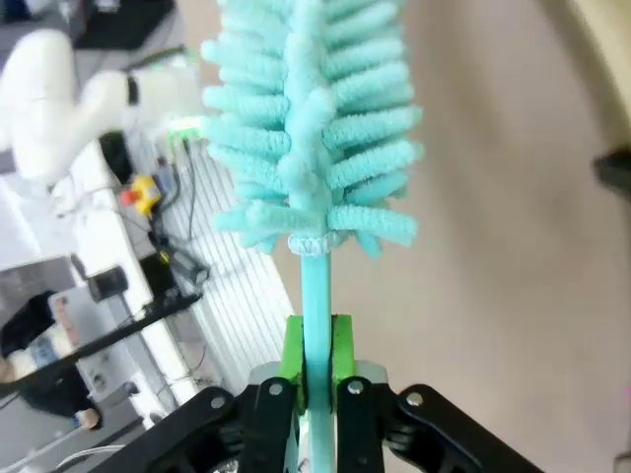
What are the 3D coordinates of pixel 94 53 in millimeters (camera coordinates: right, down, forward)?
(-1791, -1537, 2186)

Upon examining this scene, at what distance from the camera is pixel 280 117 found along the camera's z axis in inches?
3.88

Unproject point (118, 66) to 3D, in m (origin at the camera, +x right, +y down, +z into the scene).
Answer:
(-1.375, -1.239, 2.001)

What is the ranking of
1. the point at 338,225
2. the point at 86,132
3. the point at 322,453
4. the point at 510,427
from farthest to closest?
1. the point at 86,132
2. the point at 510,427
3. the point at 322,453
4. the point at 338,225

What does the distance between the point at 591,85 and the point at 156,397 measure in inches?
50.94

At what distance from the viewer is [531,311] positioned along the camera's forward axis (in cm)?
33.5

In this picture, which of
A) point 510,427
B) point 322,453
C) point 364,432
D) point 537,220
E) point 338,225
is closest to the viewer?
point 364,432

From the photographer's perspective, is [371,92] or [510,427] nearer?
[371,92]

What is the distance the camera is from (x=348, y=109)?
0.10m

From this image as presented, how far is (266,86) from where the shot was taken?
9.9 centimetres

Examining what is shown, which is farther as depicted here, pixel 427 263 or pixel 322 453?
pixel 427 263

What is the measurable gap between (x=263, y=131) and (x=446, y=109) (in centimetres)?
29.4

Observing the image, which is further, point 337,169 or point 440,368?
point 440,368

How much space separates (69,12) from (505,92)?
2.38 m

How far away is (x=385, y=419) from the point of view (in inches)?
3.60

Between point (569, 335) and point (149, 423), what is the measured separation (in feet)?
4.59

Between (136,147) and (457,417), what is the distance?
39.05 inches

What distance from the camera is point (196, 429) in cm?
8.6

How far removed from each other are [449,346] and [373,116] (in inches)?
14.81

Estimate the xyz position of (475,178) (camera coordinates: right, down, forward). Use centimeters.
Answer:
(16.3, -6.6, 33.5)

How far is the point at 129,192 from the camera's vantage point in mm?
787

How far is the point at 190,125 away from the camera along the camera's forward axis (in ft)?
2.19

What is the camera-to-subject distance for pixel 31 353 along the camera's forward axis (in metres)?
1.25
